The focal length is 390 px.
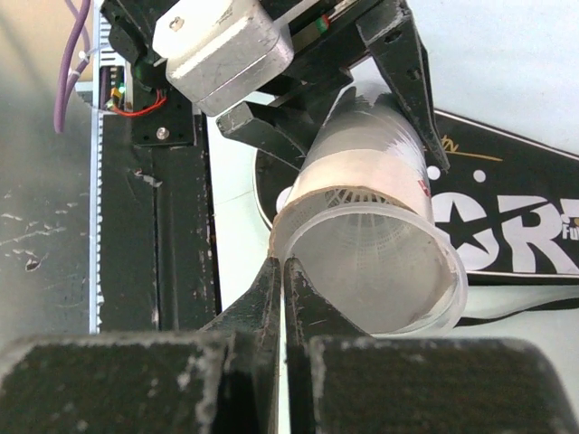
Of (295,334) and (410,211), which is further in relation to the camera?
(410,211)

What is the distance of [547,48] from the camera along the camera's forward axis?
23.24 inches

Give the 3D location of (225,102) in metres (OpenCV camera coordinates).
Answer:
(-0.023, -0.042, 0.143)

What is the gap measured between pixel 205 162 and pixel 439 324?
1.220 ft

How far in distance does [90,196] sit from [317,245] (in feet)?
1.19

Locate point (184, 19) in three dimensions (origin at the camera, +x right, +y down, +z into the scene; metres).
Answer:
(-0.037, -0.069, 0.134)

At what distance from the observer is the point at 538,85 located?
22.27 inches

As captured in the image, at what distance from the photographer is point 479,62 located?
564 millimetres

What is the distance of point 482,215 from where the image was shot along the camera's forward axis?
1.568 ft

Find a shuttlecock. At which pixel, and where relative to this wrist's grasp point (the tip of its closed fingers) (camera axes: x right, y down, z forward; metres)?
[349, 194], offset (0.024, -0.026, -0.010)

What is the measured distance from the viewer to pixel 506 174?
0.50 m

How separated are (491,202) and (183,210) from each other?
14.75 inches

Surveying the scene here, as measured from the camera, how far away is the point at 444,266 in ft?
0.47

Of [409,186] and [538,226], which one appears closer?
[409,186]

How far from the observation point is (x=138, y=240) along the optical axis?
1.389 feet

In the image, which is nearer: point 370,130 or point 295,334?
point 295,334

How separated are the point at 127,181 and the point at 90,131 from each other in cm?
7.9

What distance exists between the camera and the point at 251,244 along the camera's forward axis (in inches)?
17.43
